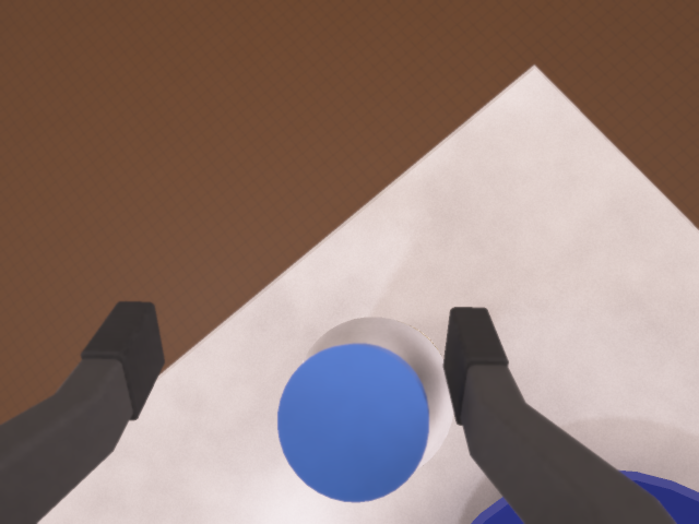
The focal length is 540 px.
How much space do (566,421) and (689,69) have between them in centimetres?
117.9

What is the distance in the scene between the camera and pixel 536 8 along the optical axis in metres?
1.178

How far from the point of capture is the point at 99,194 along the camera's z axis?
127.1 centimetres

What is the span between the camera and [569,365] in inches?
8.95

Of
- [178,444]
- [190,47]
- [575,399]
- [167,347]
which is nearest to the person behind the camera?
[575,399]

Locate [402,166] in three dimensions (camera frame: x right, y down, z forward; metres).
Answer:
(0.116, -0.209, 1.174)

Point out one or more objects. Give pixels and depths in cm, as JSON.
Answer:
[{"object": "bottle", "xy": [365, 409], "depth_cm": 10.4}]

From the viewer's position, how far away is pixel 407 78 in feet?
3.935

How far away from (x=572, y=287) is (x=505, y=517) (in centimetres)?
9.8

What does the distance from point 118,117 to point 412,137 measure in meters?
0.707

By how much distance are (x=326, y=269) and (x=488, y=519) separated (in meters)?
0.121

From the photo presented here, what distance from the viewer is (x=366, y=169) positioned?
118.5 cm

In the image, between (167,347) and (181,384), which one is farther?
(167,347)

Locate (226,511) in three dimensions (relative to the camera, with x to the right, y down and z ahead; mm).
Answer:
(-55, 112, 240)

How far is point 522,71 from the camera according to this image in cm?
116.4

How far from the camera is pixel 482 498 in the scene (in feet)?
0.740

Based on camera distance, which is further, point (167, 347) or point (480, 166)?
point (167, 347)

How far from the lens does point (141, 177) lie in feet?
4.138
